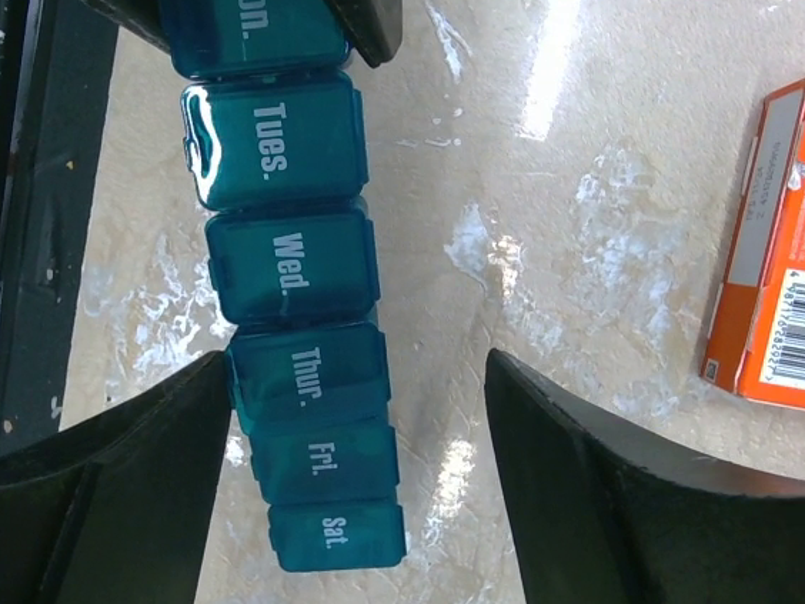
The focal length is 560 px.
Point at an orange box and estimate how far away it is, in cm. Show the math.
Location: (757, 357)
Opposite edges: (755, 136), (755, 400)
Span in the image = 400 - 136 = 264 px
Actual span ≈ 8.6 cm
Depth = focal length · actual span / span in the image = 560 · 8.6 / 264 = 18.2 cm
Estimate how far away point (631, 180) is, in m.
0.190
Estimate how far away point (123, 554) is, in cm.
8.3
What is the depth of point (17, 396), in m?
0.235
